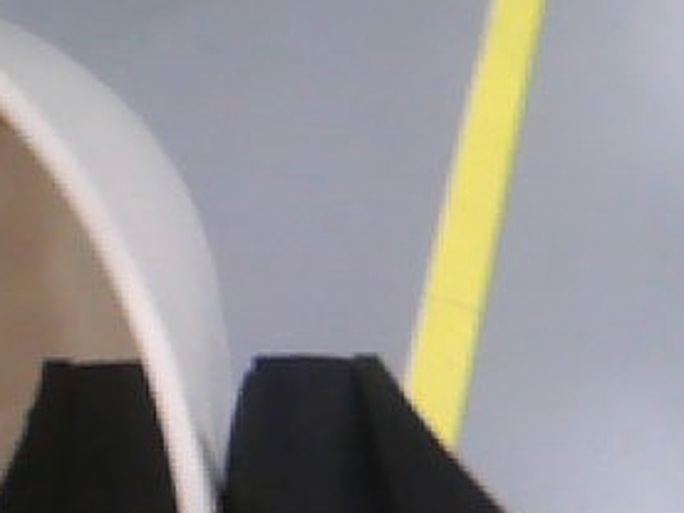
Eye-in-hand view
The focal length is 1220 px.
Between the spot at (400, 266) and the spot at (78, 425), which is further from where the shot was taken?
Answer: Looks like the spot at (400, 266).
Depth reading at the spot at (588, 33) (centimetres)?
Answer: Its depth is about 143 cm.
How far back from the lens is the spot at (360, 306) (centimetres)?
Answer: 130 cm.
